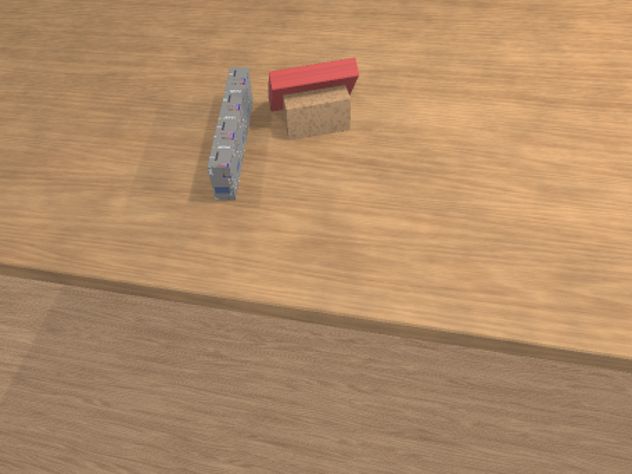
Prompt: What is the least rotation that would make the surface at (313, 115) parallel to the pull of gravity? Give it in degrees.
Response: 0

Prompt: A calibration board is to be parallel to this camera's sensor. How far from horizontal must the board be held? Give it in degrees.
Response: 37

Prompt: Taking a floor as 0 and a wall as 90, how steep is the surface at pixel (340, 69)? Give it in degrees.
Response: 34

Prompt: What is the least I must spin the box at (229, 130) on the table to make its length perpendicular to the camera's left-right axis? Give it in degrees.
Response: 4

